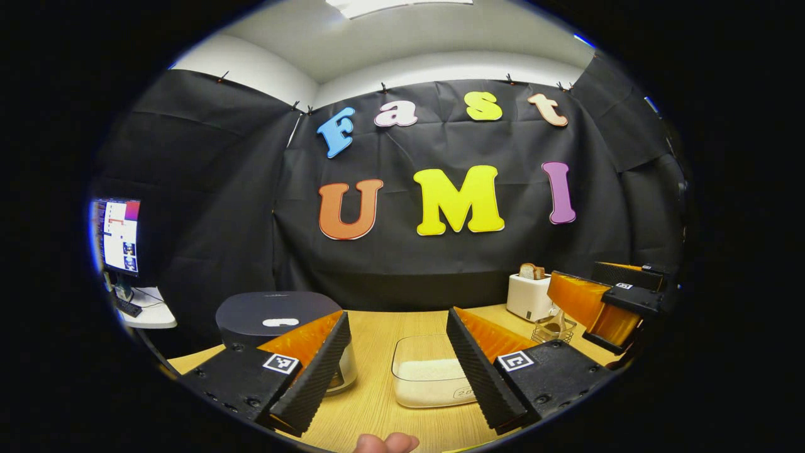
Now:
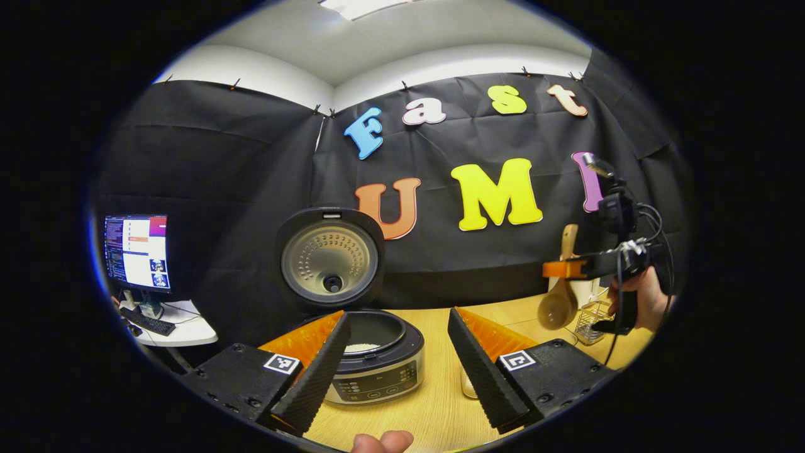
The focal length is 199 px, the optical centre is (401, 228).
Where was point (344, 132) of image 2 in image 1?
[317, 130]
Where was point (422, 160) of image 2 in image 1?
[387, 162]
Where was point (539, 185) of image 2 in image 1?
[504, 194]
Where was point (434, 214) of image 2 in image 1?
[394, 216]
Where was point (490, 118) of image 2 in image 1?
[462, 124]
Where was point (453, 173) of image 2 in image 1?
[415, 177]
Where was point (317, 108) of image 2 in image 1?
[295, 104]
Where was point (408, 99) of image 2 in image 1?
[384, 100]
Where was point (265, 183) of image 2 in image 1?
[234, 175]
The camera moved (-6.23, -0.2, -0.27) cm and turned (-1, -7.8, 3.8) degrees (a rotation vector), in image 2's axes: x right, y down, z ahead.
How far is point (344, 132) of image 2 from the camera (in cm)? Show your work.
Match in image 1: (317, 130)
Lens distortion: too large to triangulate
Estimated depth ~ 102.2 cm
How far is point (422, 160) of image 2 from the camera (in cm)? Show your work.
Match in image 1: (387, 162)
Lens distortion: too large to triangulate
Estimated depth ~ 82.4 cm
